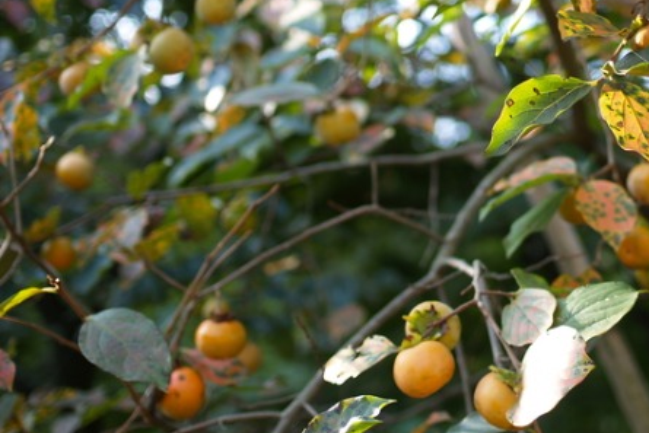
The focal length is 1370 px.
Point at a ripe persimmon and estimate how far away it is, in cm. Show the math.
Location: (423, 369)
Edge pixels: (395, 385), (451, 353)
Size in pixels = √((451 - 395)² + (385 - 353)²) = 64 px
True size ≈ 3.9 cm
Depth = focal length · true size / size in pixels = 1370 · 3.9 / 64 = 83.5 cm
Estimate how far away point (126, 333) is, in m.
0.923
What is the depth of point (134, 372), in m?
0.904
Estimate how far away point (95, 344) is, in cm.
91.4
